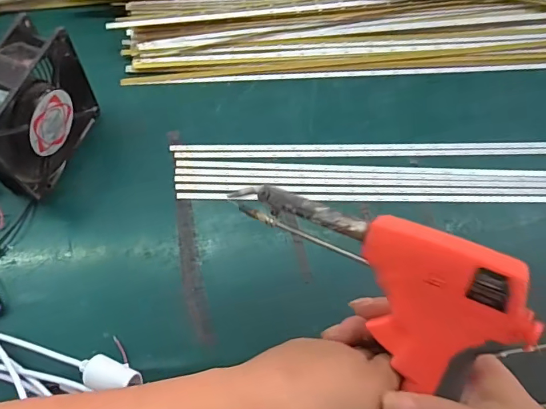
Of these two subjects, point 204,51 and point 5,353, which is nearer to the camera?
point 5,353

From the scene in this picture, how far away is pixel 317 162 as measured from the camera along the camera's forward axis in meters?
0.466

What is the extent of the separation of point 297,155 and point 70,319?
27.2cm

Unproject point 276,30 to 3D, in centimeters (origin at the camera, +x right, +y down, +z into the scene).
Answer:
(0.1, -19.1, 50.8)

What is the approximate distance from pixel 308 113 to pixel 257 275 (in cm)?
18.8

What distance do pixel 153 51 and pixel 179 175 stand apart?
152 mm

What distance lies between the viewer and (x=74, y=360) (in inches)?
13.74

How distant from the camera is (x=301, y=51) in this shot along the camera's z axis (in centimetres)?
51.0

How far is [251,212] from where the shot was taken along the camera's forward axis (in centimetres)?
31.6

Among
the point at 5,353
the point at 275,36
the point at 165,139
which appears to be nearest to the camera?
the point at 5,353

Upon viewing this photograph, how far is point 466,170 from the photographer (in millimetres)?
485

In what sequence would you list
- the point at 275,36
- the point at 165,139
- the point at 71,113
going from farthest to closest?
the point at 275,36 → the point at 165,139 → the point at 71,113

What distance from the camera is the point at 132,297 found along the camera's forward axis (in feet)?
1.267

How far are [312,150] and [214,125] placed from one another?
0.107 meters

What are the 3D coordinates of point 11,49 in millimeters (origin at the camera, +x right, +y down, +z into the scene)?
(-213, -125, 345)

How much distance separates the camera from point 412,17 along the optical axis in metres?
0.531

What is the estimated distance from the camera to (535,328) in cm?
23.8

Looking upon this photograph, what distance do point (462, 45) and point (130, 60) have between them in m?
0.376

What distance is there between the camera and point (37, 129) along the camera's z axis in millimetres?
363

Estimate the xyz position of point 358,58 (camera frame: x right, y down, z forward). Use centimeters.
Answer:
(9.2, -16.1, 51.8)

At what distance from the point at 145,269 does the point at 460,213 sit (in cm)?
31.2
